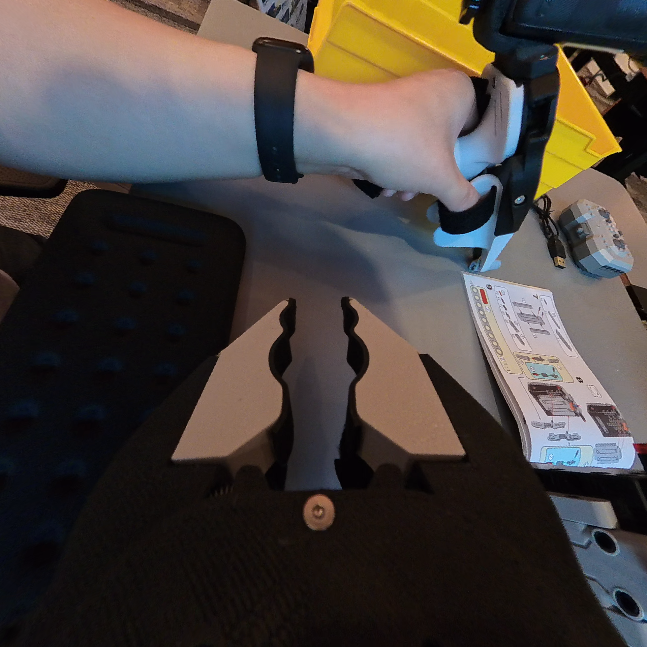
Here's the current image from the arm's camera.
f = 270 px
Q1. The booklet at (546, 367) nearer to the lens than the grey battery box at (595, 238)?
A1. yes

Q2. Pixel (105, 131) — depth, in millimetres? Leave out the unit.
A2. 145

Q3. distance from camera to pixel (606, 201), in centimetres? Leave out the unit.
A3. 47

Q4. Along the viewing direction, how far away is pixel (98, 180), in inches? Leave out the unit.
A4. 7

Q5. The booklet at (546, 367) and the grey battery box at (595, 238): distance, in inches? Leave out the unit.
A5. 8

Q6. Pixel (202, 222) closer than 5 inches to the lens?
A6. no

